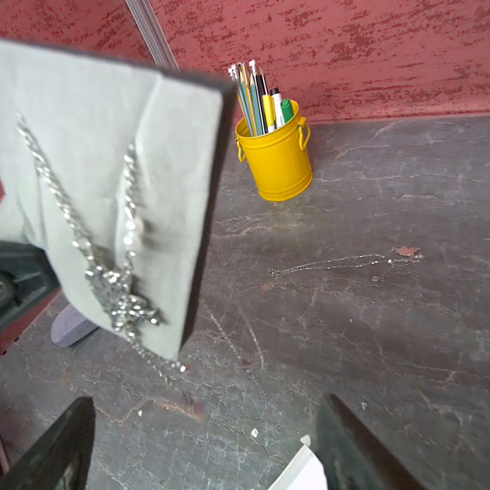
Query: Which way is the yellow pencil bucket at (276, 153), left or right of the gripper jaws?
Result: right
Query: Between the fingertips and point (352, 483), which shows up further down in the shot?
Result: point (352, 483)
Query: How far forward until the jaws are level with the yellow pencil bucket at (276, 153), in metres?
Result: 0.384 m
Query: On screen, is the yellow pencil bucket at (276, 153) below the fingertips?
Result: no
